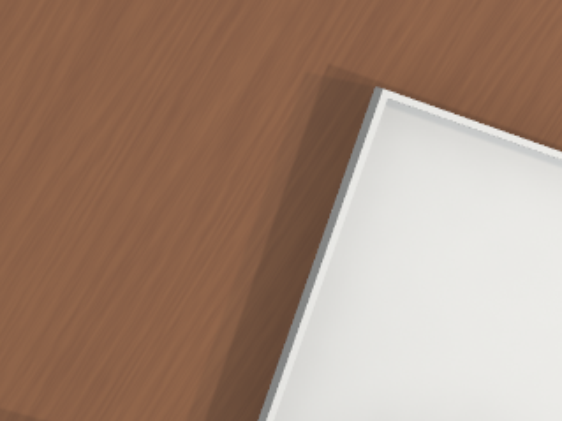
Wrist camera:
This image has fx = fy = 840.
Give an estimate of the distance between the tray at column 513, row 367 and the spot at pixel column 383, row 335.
They're about 4 centimeters apart.

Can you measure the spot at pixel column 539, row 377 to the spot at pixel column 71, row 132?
I'd say 16 centimeters.

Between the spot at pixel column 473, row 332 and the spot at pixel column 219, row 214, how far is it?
Around 8 centimeters, point to point.

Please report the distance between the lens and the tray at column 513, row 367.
Looks like 25 centimeters.

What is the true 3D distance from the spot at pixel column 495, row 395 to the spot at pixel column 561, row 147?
Best guess: 8 centimeters.

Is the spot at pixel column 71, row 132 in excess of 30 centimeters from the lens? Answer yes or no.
No.

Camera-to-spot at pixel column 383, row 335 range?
Roughly 25 centimeters from the viewpoint.

